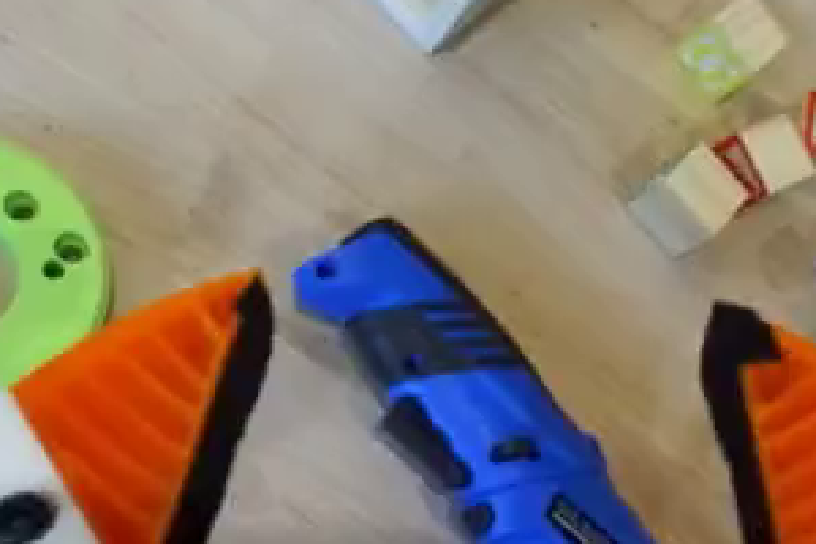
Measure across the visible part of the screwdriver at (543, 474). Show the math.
True span ~ 5.2 cm
Endpoints: (465, 535), (592, 438)
Span in the image = sqrt((592 - 465)**2 + (535 - 438)**2) = 160 px
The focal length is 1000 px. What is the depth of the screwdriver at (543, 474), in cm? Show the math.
Depth = focal length * true span / span in the image = 1000 * 5.2 / 160 = 32.5 cm
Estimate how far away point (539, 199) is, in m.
0.394
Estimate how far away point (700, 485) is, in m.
0.387
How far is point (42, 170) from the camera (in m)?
0.303
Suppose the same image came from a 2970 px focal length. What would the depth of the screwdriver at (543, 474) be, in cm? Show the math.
Depth = focal length * true span / span in the image = 2970 * 5.2 / 160 = 96.5 cm
